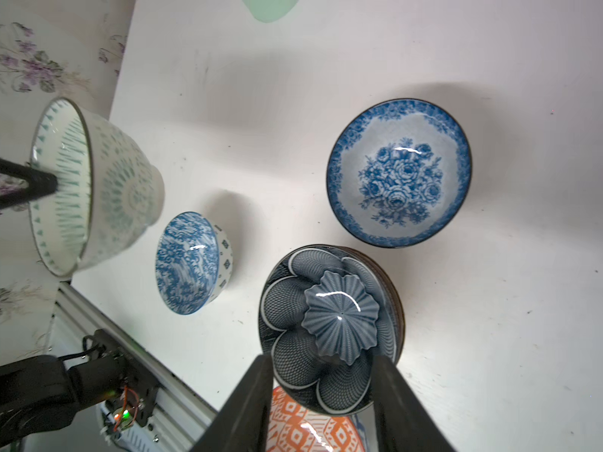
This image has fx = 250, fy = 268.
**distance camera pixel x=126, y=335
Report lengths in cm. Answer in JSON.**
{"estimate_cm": 48}

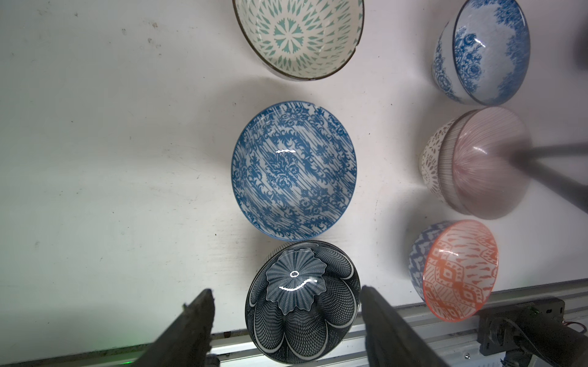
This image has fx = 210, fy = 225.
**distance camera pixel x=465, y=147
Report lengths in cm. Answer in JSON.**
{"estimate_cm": 26}

